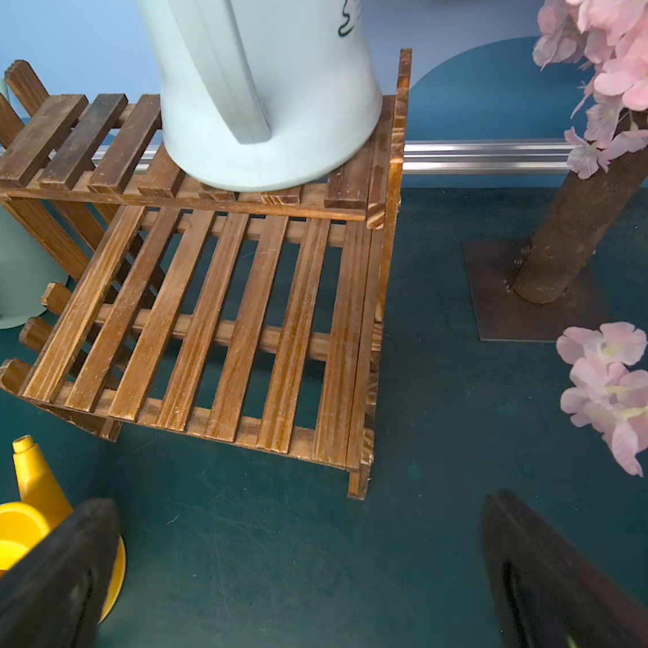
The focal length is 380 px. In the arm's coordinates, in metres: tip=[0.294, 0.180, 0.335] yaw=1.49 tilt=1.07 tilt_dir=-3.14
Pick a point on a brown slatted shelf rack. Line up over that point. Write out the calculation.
Brown slatted shelf rack: at (88, 379)
Where the gripper would land: (339, 577)
Offset right in the picture: about -0.197 m
Offset up in the picture: about 0.128 m
Picture right, in the arm's axes = (cos(yaw), sin(yaw)) = (cos(1.49), sin(1.49)) = (0.081, 0.997)
Picture up, in the arm's axes = (-sin(yaw), cos(yaw)) = (-0.997, 0.081)
Move = offset right * picture right + offset up * picture up = -0.197 * (0.081, 0.997) + 0.128 * (-0.997, 0.081) = (-0.144, -0.186) m
New position = tip + move = (0.294, 0.180) + (-0.144, -0.186) = (0.150, -0.006) m
Distance to move = sqrt((-0.144)^2 + (-0.186)^2) = 0.235 m
Already lined up (within 0.02 m)? 0.235 >= 0.02, so no
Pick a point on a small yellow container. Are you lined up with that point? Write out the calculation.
Small yellow container: at (11, 526)
Where the gripper would land: (339, 577)
Offset right in the picture: about -0.255 m
Offset up in the picture: about 0.029 m
Picture right, in the arm's axes = (cos(yaw), sin(yaw)) = (cos(1.49), sin(1.49)) = (0.081, 0.997)
Picture up, in the arm's axes = (-sin(yaw), cos(yaw)) = (-0.997, 0.081)
Move = offset right * picture right + offset up * picture up = -0.255 * (0.081, 0.997) + 0.029 * (-0.997, 0.081) = (-0.050, -0.252) m
New position = tip + move = (0.294, 0.180) + (-0.050, -0.252) = (0.244, -0.072) m
Distance to move = sqrt((-0.050)^2 + (-0.252)^2) = 0.257 m
Lined up (within 0.02 m)? 0.257 >= 0.02, so no
